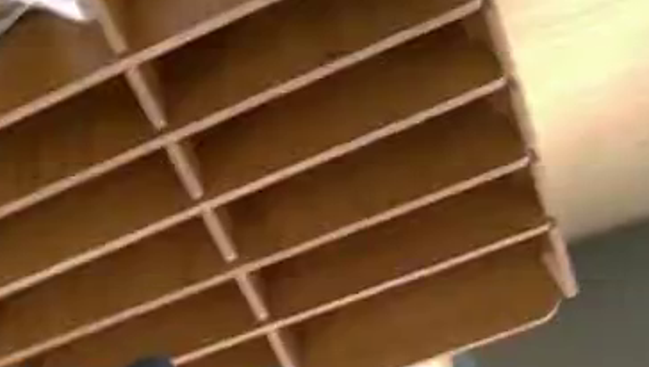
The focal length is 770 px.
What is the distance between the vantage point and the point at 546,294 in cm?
27.5

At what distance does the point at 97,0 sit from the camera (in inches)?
8.80

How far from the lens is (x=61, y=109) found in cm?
26.0

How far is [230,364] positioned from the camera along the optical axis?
286 mm
